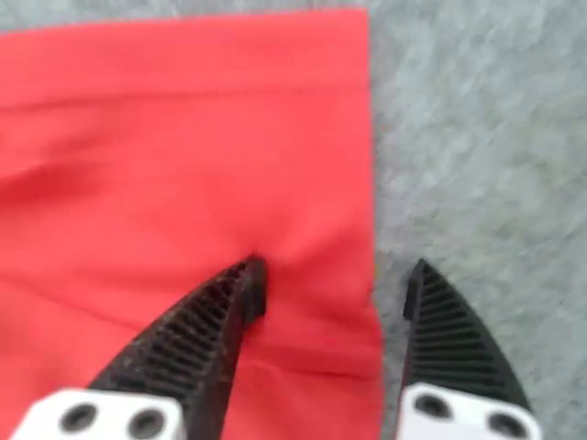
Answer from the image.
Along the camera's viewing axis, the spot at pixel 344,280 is 12.5 cm out.
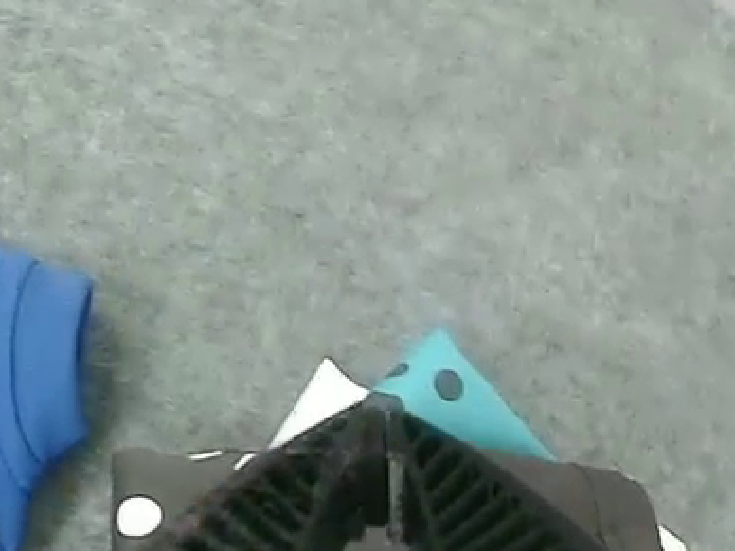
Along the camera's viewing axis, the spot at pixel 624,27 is 37.0 cm out.
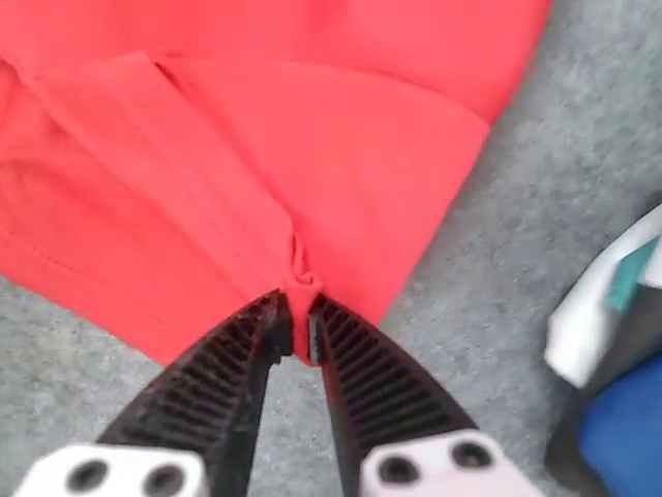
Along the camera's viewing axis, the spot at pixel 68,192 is 16.9 cm out.
